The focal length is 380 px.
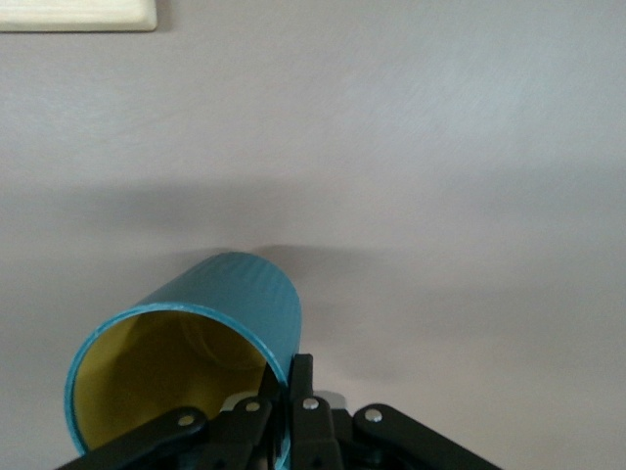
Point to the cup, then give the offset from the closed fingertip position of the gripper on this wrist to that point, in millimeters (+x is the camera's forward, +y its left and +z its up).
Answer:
(234, 294), offset (-14, 21, 37)

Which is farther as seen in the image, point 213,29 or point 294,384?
point 213,29

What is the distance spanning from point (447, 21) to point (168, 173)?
189mm

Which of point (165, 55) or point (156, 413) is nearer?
point (156, 413)

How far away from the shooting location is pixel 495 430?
278 millimetres

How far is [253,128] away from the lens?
0.23m

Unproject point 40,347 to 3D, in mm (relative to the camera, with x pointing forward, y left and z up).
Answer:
(259, 190, -76)

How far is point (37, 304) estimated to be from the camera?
251mm

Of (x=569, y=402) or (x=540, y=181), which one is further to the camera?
(x=569, y=402)

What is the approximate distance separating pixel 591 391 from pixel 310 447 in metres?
0.28

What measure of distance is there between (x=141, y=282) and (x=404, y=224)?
176 millimetres

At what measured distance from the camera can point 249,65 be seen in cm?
22.1

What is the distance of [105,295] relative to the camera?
0.25m

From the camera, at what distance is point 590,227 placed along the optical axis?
9.64 inches

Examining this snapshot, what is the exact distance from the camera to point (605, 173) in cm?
23.7

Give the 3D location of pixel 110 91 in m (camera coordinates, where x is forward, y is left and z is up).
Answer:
(0.223, 0.122, 0.086)

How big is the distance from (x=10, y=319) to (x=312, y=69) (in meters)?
0.26

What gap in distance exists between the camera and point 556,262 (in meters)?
0.25
